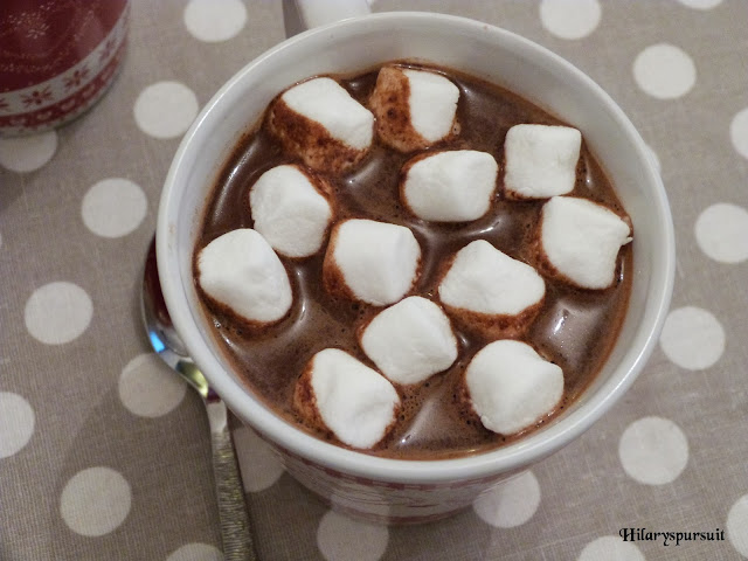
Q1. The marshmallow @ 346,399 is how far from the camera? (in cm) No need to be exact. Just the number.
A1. 23

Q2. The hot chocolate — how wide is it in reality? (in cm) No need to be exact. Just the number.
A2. 9

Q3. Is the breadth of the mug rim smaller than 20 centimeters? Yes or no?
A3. yes

